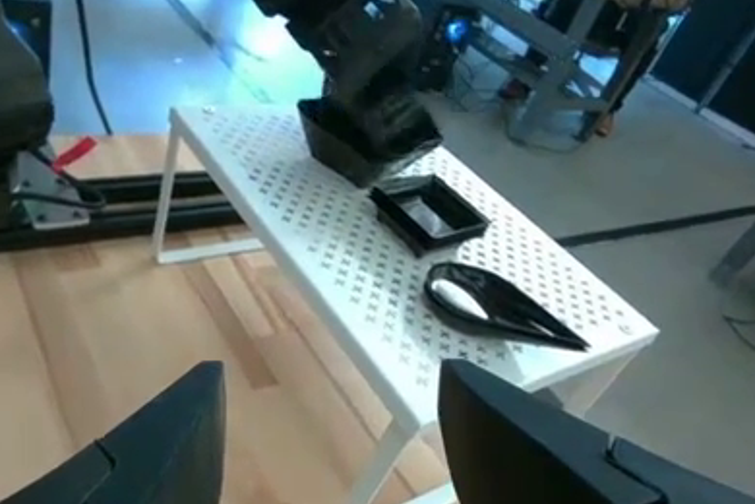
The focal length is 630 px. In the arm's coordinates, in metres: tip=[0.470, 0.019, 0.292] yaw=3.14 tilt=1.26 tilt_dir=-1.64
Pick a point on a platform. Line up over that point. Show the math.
Platform: pixel (310, 187)
Spot straight below the gripper: below the image
Gap right in the image ≈ 0.034 m
Gap up in the image ≈ 0.326 m
Image right, in the arm's axes = (cos(yaw), sin(yaw)) = (cos(3.14), sin(3.14)) = (-1.000, 0.002)
Image up, in the arm's axes = (-sin(yaw), cos(yaw)) = (-0.002, -1.000)
Move = gap right · image right + gap up · image up = 0.034 · (-1.000, 0.002) + 0.326 · (-0.002, -1.000) = (-0.035, -0.326) m
Goal = tip + move = (0.470, 0.019) + (-0.035, -0.326) = (0.435, -0.307) m
Distance to move = √((-0.035)² + (-0.326)²) = 0.328 m
Lined up before moving (within 0.02 m)? 0.328 ≥ 0.02, so no
